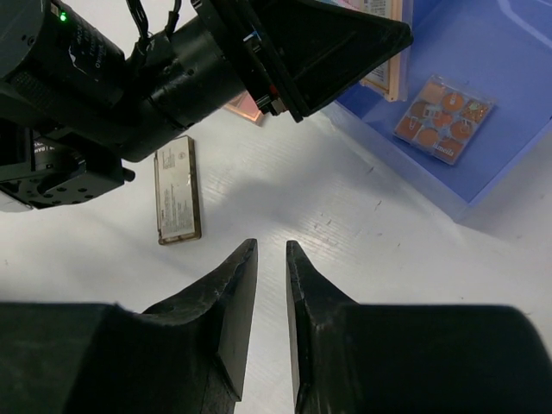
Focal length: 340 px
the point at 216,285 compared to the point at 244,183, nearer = the point at 216,285
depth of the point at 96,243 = 43.9 centimeters
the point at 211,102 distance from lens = 22.5 centimeters
